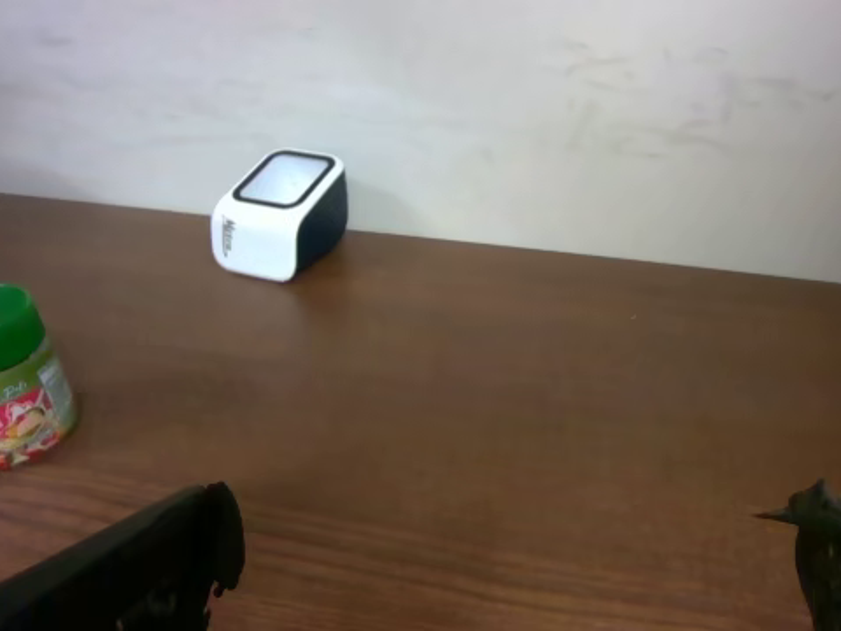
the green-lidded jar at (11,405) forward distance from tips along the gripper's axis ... 0.175 m
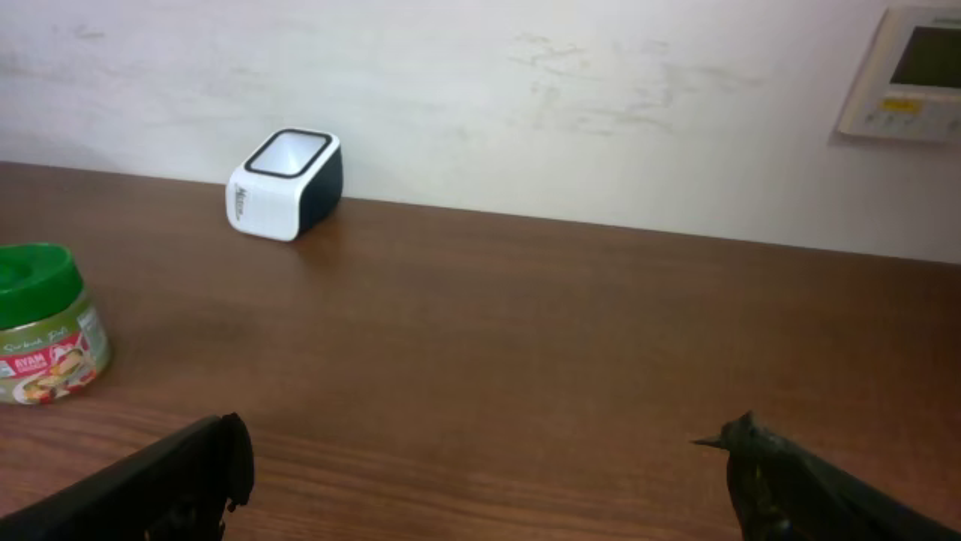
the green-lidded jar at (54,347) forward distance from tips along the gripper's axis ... 0.175 m
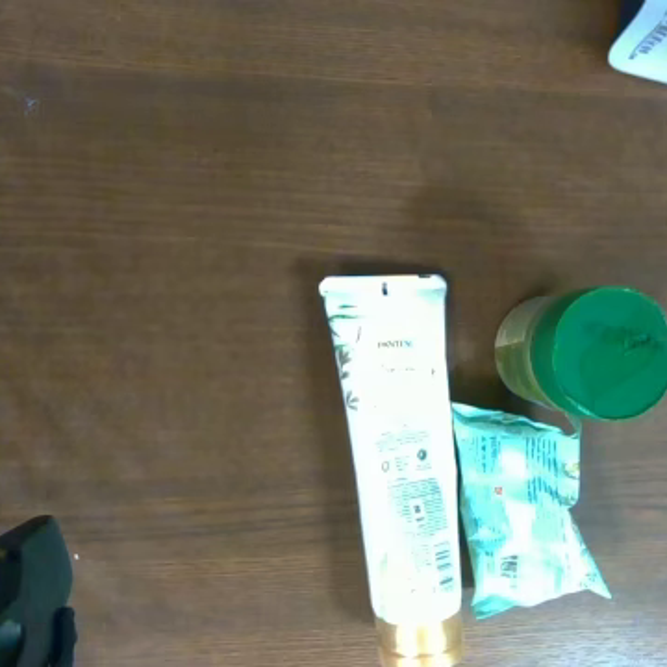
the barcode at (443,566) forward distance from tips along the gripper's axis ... 0.164 m
